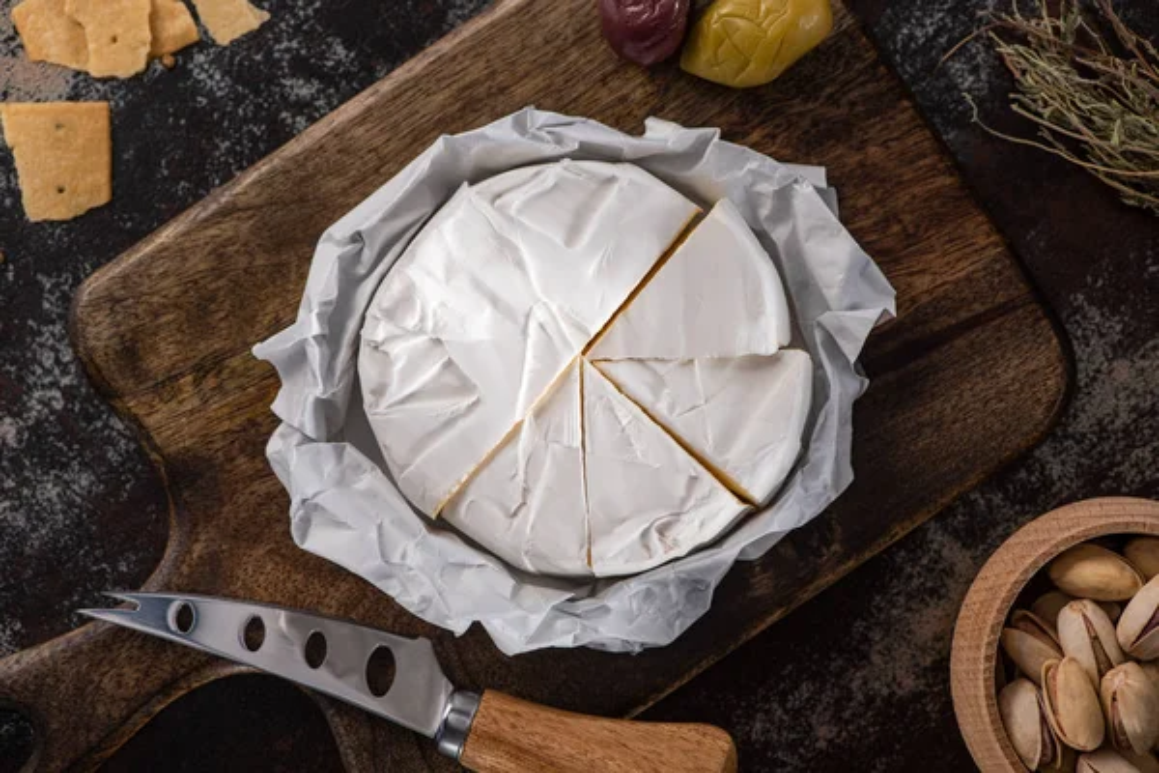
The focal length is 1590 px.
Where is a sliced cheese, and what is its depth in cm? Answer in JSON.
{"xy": [503, 310], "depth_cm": 37.1}
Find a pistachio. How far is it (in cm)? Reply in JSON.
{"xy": [1094, 574], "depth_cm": 38.7}
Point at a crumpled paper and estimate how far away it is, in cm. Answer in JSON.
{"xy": [451, 561], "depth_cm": 38.3}
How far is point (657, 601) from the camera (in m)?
0.379
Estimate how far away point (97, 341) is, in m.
0.400
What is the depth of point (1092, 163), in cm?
42.1
